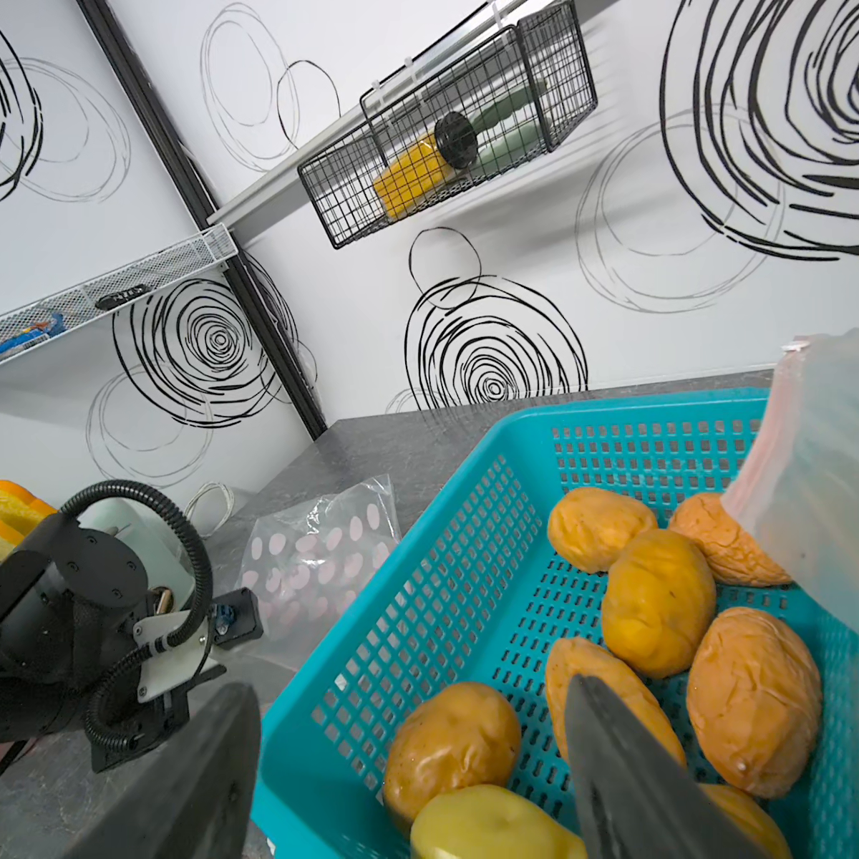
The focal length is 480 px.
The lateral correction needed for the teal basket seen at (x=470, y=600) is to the right.
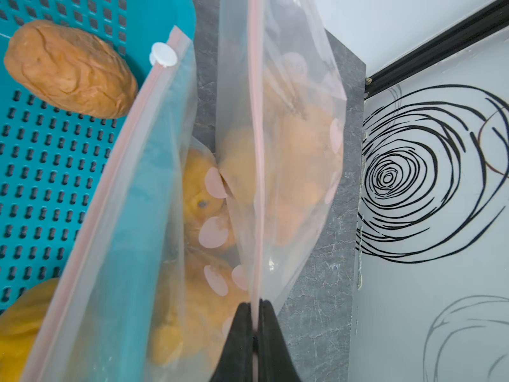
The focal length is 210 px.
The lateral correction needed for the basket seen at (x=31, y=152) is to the left.
